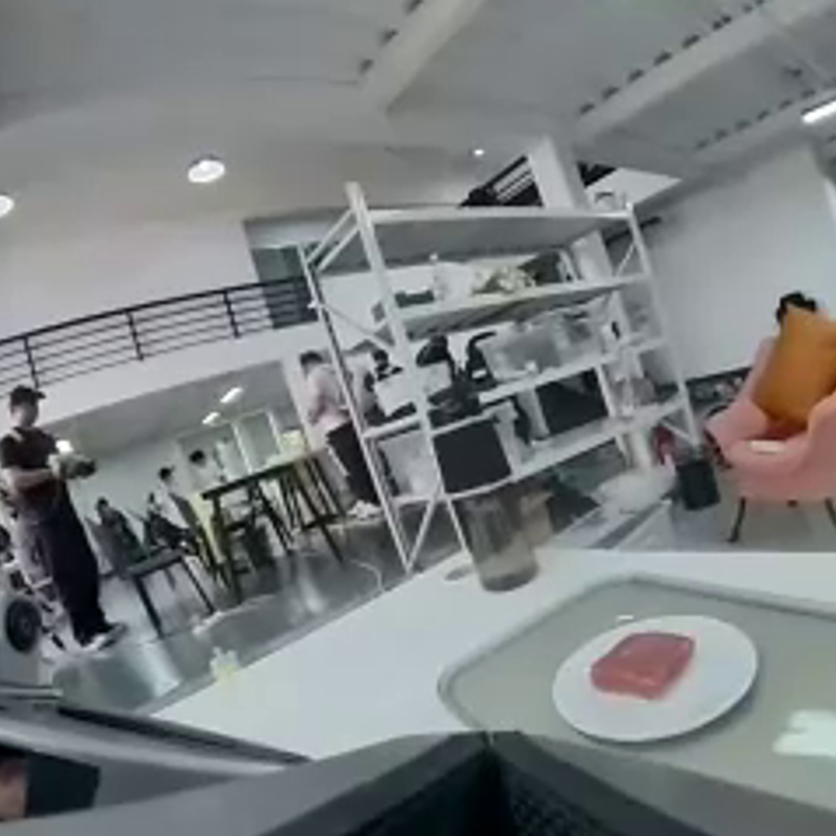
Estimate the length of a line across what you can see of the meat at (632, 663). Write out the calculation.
Actual size ≈ 6.2 cm
Edges: (600, 660), (684, 668)
Apparent size = √((684 − 600)² + (668 − 660)²) = 84 px
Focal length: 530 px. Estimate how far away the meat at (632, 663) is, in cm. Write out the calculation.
Distance from the camera = focal length × actual size / apparent size = 530 × 6.2 / 84 = 39.1 cm
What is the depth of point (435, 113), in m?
2.899
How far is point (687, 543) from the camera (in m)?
2.525
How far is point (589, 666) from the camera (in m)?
0.421
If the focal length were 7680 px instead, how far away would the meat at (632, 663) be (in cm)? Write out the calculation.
Distance from the camera = focal length × actual size / apparent size = 7680 × 6.2 / 84 = 566.9 cm
